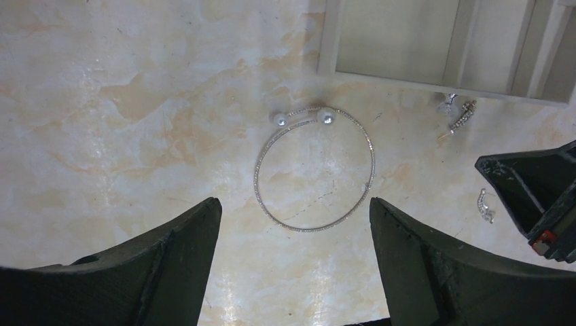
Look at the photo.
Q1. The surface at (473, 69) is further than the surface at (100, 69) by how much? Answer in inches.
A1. roughly 2.4 inches

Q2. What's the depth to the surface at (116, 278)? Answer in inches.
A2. roughly 2.4 inches

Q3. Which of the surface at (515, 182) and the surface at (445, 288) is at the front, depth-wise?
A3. the surface at (445, 288)

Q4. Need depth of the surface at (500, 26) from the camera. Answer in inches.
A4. roughly 9.8 inches

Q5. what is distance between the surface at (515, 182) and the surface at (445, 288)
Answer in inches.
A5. roughly 8.1 inches

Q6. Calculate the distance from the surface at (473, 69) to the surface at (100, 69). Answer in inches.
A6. roughly 11.6 inches

